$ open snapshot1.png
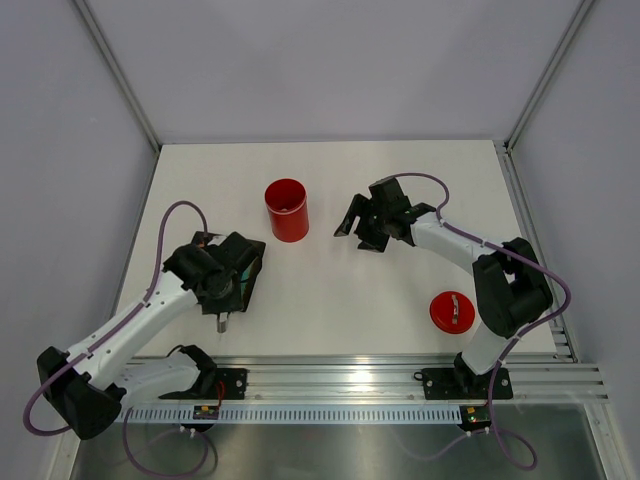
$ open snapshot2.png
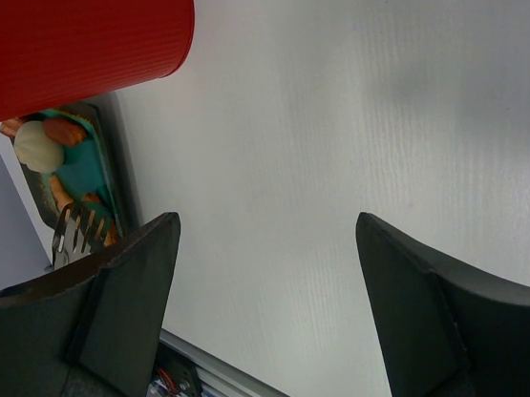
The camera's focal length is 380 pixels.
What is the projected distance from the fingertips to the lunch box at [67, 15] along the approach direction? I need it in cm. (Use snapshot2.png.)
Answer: 9.2 centimeters.
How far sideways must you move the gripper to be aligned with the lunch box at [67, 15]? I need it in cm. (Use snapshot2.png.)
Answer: Left by 9.6 centimeters.
